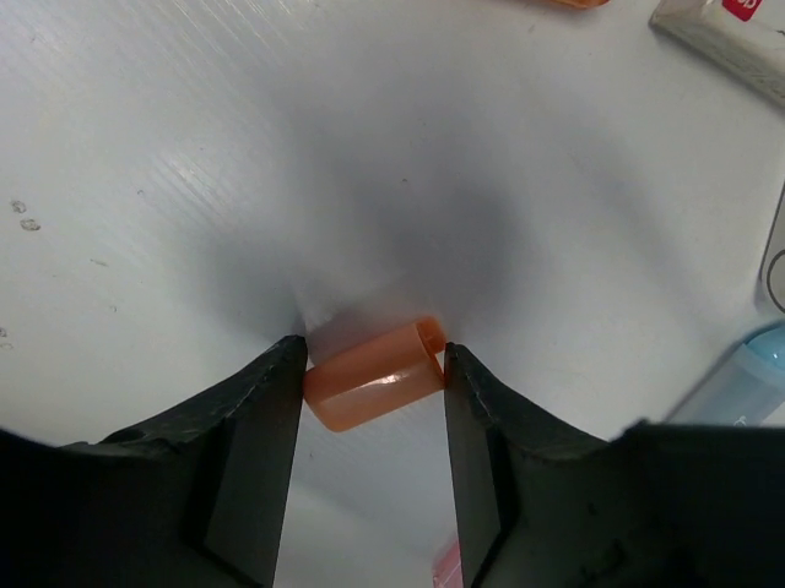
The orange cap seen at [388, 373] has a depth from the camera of 138 millimetres.
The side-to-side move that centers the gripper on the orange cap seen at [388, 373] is 5 millimetres right.
